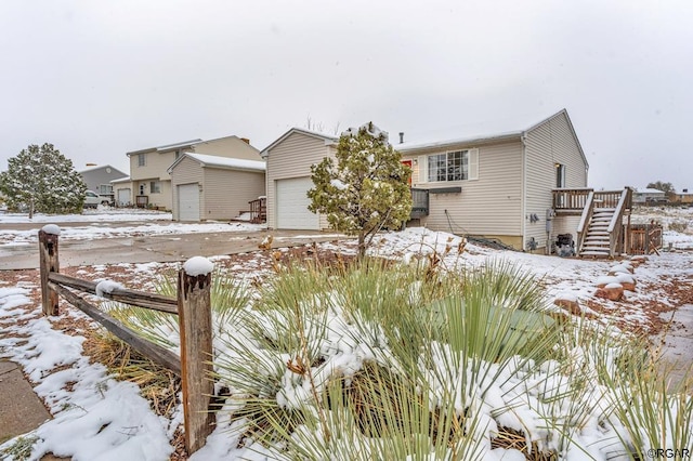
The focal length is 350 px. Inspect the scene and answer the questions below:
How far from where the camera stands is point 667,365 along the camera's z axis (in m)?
1.71

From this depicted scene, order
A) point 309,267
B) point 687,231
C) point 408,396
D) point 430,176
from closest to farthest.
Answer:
1. point 408,396
2. point 309,267
3. point 430,176
4. point 687,231

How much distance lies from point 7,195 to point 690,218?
4423 centimetres

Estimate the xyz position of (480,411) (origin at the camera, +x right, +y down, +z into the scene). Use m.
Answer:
(0.54, 0.73, 1.42)

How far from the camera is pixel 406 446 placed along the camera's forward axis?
1.17 m

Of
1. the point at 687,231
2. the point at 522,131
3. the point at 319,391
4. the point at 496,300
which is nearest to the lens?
the point at 319,391

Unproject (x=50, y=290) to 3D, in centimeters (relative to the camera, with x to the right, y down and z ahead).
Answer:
(-307, 62, 363)

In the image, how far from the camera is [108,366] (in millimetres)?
2586

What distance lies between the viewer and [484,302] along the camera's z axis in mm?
1821

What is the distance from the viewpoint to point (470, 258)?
8.23 metres

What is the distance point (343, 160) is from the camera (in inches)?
264

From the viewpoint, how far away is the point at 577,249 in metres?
11.2

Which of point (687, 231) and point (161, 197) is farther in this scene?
point (161, 197)

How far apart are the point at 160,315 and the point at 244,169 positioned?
19.1 metres

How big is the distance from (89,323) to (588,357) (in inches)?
163

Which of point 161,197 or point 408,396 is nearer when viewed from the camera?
point 408,396

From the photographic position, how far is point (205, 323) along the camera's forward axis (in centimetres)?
184

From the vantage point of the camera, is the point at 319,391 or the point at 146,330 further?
the point at 146,330

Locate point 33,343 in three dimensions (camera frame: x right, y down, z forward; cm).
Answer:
(-272, 98, 303)

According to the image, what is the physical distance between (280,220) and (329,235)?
13.5 ft

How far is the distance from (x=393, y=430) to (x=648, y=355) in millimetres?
1560

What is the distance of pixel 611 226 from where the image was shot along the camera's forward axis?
35.5ft

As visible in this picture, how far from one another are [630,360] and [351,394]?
1.33 m
